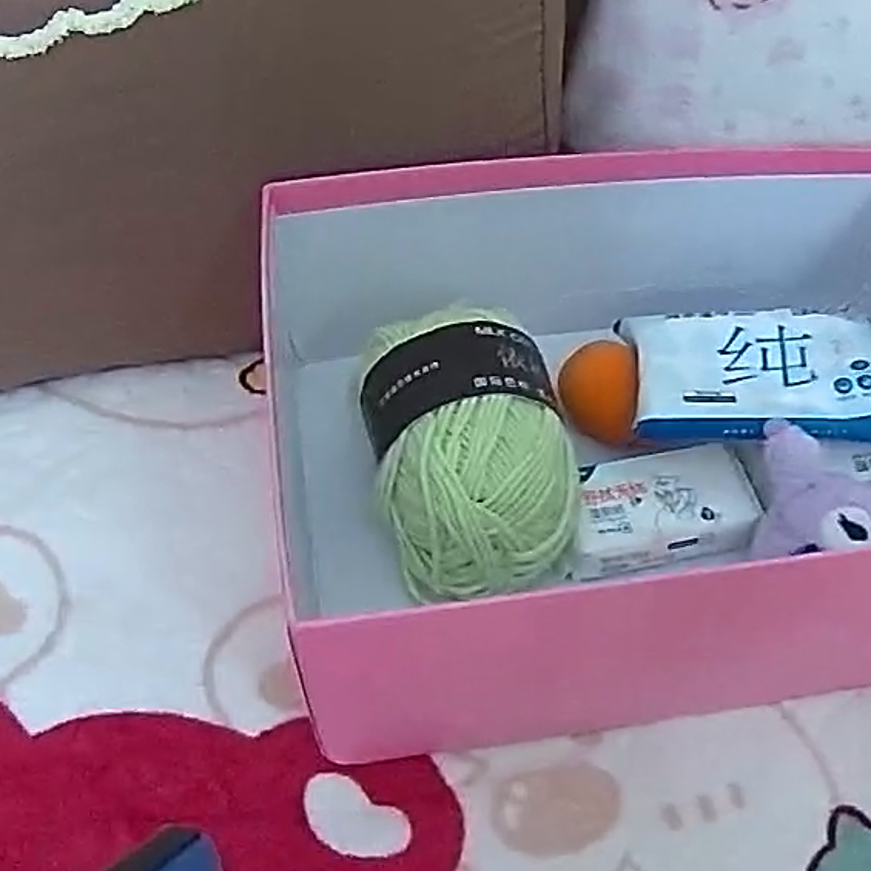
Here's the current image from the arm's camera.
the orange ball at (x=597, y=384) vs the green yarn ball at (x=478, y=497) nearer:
green yarn ball
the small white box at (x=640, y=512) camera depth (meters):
0.467
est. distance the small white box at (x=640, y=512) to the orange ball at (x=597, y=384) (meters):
0.060
